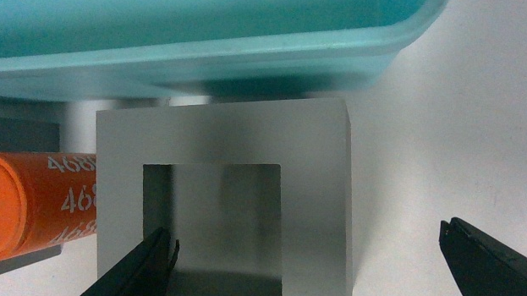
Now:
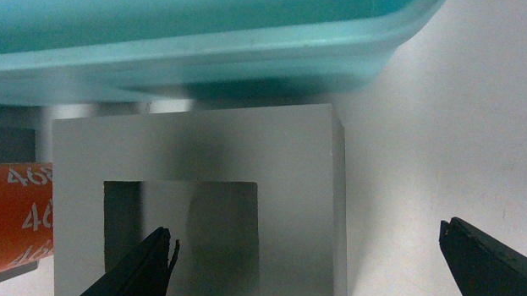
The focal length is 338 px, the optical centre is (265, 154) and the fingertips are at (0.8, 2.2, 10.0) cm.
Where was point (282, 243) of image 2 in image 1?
[302, 218]
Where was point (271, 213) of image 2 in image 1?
[292, 191]
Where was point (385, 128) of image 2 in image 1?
[388, 122]
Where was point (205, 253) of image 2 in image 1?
[232, 227]
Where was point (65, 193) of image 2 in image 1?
[108, 175]
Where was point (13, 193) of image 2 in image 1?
[52, 178]
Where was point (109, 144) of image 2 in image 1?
[149, 132]
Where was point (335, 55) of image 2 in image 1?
[344, 56]
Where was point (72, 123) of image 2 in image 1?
[114, 113]
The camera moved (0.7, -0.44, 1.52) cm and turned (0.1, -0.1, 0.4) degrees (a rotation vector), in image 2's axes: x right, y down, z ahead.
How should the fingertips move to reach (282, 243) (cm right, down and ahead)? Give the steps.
Same point in image 1: (302, 218)
Lens distortion: small
With the camera's turn undone = (302, 218) rotated by (-0.1, 0.1, -0.4) degrees = (303, 218)
Disparity in y = 218 − 243 = -25 px
Pixels from centre = 218 − 154 = 64 px
Depth = (focal length × move down − pixels from centre × move ahead) ÷ disparity = (338 × (-0.44) − 64 × 1.52) ÷ (-25) = (-148.72 − 97.28) ÷ (-25) = -246 ÷ (-25) = 9.8 cm
Right of the camera = (x − centre x) × depth ÷ focal length = (282 − 265) × 9.8 ÷ 338 = 0.5 cm
Down from the camera = (y − centre y) × depth ÷ focal length = (243 − 154) × 9.8 ÷ 338 = 2.6 cm
Offset = (right, down, depth) − fingertips = (0.5, 2.6, 9.8) − (0.8, 2.2, 10.0) = (-0.3, 0.4, -0.2) cm
Is that point where the fingertips would close? yes
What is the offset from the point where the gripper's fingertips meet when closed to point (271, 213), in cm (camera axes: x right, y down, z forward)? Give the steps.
Same point in image 1: (292, 191)
Lens distortion: small
With the camera's turn undone = (292, 191) rotated by (-0.1, 0.1, -0.4) degrees = (293, 191)
Disparity in x = 293 − 271 = 22 px
Pixels from centre = 293 − 265 = 28 px
Depth = (focal length × move right − pixels from centre × move ahead) ÷ disparity = (338 × 0.7 − 28 × 1.52) ÷ 22 = (236.6 − 42.56) ÷ 22 = 194.04 ÷ 22 = 8.8 cm
Right of the camera = (x − centre x) × depth ÷ focal length = (271 − 265) × 8.8 ÷ 338 = 0.2 cm
Down from the camera = (y − centre y) × depth ÷ focal length = (213 − 154) × 8.8 ÷ 338 = 1.5 cm
Offset = (right, down, depth) − fingertips = (0.2, 1.5, 8.8) − (0.8, 2.2, 10.0) = (-0.6, -0.7, -1.2) cm
Is that point where the fingertips would close? maybe
